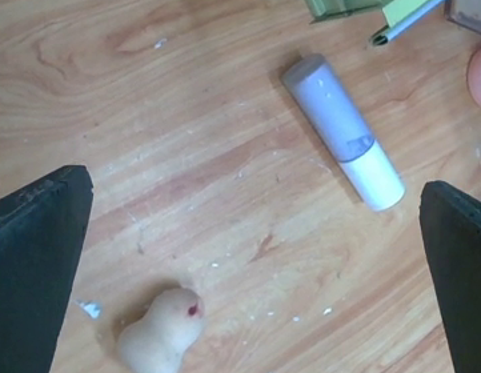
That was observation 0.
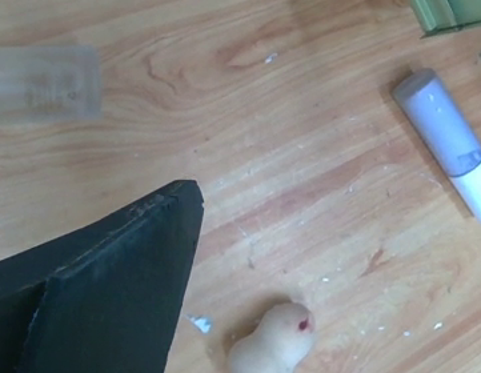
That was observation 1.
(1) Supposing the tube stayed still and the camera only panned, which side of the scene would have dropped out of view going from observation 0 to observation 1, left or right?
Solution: Right
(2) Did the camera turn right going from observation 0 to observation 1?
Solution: No
